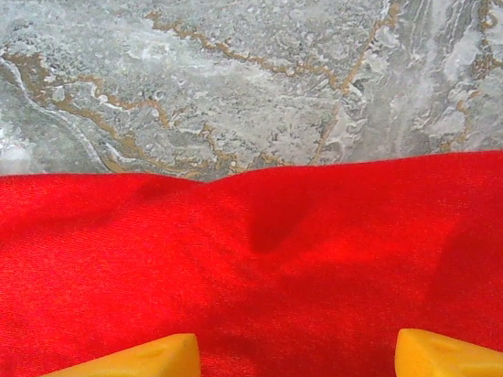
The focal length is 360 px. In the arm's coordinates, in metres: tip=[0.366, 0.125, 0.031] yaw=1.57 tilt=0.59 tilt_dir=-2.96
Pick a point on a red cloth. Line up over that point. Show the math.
Red cloth: pixel (295, 270)
Going straight down, the gripper lands at: (301, 341)
Error right in the image ≈ -0.001 m
Error up in the image ≈ 0.020 m
Image right, in the arm's axes = (cos(yaw), sin(yaw)) = (cos(1.57), sin(1.57)) = (0.001, 1.000)
Image up, in the arm's axes = (-sin(yaw), cos(yaw)) = (-1.000, 0.001)
Move = error right · image right + error up · image up = -0.001 · (0.001, 1.000) + 0.020 · (-1.000, 0.001) = (-0.020, -0.001) m
New position = tip + move = (0.366, 0.125) + (-0.020, -0.001) = (0.346, 0.124) m
Length of the move = √((-0.020)² + (-0.001)²) = 0.02002 m
Lined up before moving (within 0.02 m)? 0.02002 ≥ 0.02, so no
